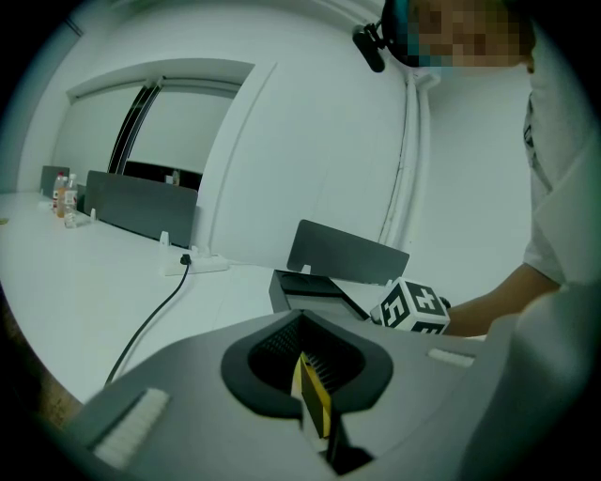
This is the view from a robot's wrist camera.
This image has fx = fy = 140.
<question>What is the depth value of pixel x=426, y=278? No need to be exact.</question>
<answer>around 82 centimeters</answer>
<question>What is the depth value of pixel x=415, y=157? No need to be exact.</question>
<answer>around 86 centimeters</answer>
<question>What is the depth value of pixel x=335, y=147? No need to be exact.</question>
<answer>around 69 centimeters</answer>
